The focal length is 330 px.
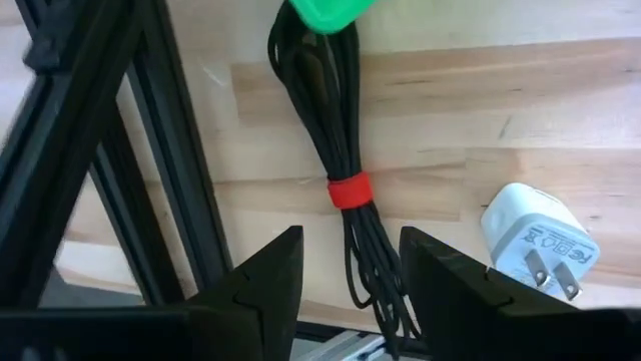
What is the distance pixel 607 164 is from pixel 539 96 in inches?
1.88

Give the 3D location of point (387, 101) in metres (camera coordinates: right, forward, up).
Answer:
(0.032, 0.163, 0.041)

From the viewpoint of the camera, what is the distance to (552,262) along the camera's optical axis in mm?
136

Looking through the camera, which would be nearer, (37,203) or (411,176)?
(37,203)

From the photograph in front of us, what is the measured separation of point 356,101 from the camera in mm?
158

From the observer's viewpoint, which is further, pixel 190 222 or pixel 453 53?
pixel 190 222

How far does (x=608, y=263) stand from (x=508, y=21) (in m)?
0.14

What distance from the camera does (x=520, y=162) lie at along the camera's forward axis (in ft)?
0.53

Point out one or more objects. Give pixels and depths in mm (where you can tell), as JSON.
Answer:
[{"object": "red tie", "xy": [350, 191]}, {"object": "white plug", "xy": [537, 246], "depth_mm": 135}]

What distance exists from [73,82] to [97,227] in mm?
160

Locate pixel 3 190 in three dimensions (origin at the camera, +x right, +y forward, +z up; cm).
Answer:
(-11.0, 11.1, -0.2)

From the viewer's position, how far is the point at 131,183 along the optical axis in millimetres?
215

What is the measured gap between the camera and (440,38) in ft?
0.47

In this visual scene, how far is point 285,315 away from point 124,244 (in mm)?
208

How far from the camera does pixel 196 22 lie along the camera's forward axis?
16.8 centimetres

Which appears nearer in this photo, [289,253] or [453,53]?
[289,253]

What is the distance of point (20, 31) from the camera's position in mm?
199

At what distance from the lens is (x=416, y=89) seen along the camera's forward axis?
0.16m
